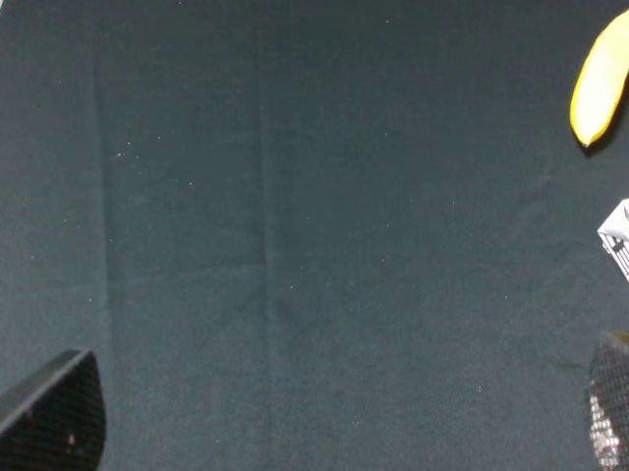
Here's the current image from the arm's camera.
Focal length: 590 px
Q: What's the distance from my viewpoint to the banana? Round it. Reply in plain English.
A: Looks like 44 cm.
